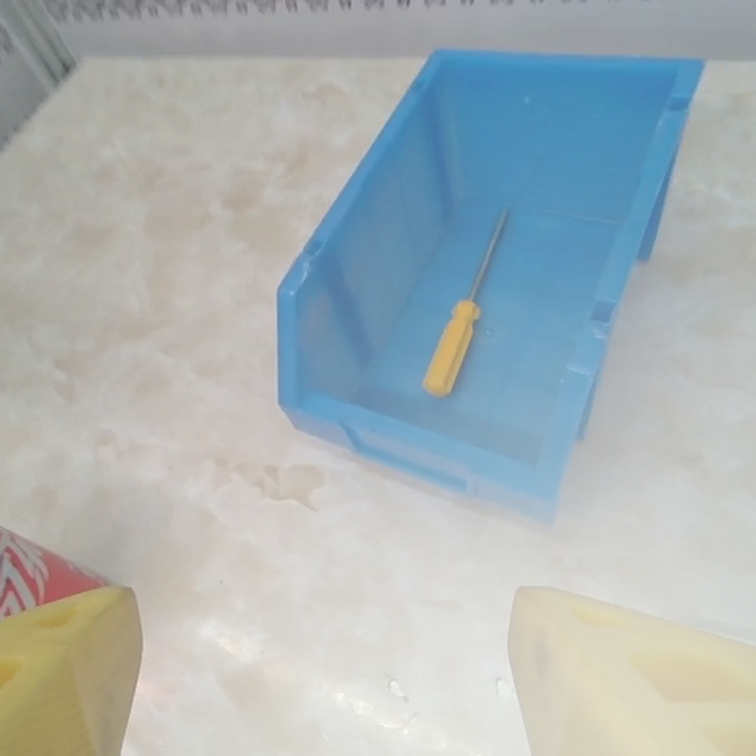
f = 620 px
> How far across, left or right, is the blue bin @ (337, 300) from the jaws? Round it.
Right 1 cm
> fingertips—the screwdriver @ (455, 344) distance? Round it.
Approximately 30 cm
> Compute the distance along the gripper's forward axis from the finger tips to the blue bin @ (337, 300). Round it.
Approximately 26 cm
